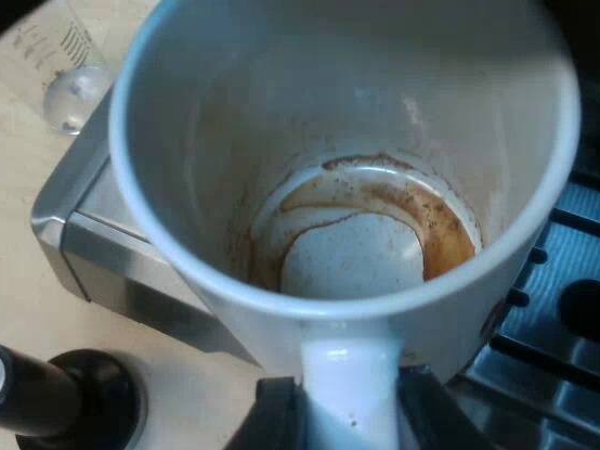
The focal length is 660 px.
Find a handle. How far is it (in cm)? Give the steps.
Position in the image: (36, 401)
Opposite edges: (16, 431), (40, 361)
Apparent span = sqrt((40 - 16)**2 + (431 - 361)**2) = 74 px
True span ~ 2.4 cm
Depth = focal length * true span / apparent span = 660 * 2.4 / 74 = 21.4 cm
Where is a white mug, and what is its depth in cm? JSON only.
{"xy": [450, 97], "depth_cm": 15.7}
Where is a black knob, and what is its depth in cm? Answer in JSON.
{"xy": [72, 409], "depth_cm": 24.4}
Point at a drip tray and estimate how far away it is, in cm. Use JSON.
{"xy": [572, 387], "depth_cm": 19.8}
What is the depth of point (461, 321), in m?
0.130
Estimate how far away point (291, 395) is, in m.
0.101
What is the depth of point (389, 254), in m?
0.182
